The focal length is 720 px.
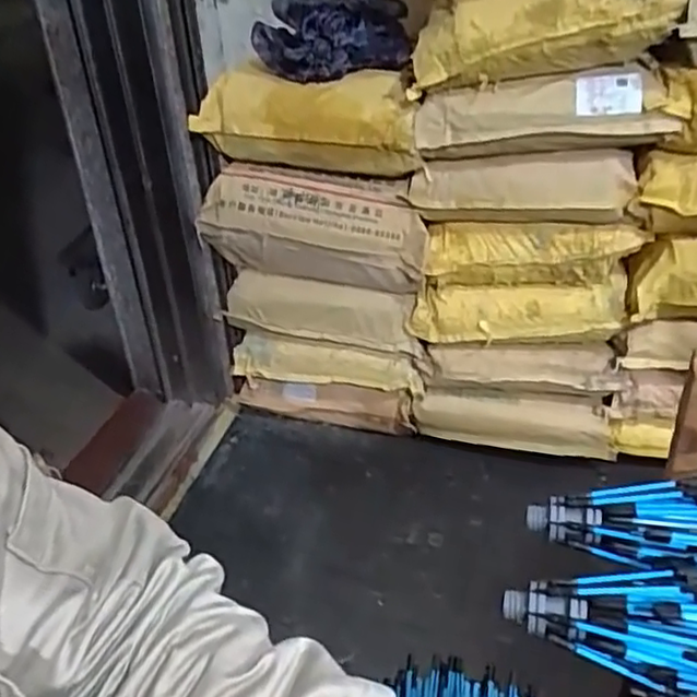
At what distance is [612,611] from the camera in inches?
12.76

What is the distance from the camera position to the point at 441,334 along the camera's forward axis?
144.6 centimetres

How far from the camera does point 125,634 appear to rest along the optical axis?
309mm

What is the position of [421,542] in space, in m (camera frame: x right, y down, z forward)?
(0.137, 0.365, 1.348)

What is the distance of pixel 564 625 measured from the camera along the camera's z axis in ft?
1.073

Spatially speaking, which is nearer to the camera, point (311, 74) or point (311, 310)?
point (311, 74)

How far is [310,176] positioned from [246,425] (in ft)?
1.919

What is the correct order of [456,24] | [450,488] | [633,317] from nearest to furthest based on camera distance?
[456,24] → [633,317] → [450,488]

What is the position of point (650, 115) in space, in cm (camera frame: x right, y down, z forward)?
(48.2, -37.2, 114.3)

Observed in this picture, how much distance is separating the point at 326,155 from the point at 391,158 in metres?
0.121

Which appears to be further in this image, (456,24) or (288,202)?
(288,202)

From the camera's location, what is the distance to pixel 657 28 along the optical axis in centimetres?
109.9

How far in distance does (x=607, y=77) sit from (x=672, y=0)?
0.138 m

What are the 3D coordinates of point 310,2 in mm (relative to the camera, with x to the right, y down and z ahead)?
(-68, -622, 1288)

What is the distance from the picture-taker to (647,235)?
1270 millimetres

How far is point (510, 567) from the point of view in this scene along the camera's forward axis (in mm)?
1287

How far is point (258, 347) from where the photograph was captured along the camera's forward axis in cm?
152.8

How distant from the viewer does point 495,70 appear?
114.7cm

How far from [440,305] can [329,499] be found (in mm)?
455

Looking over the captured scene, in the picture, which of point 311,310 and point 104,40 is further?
point 311,310

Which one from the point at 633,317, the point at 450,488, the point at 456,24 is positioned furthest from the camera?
the point at 450,488

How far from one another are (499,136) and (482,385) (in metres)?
0.501

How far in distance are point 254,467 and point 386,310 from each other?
0.441m
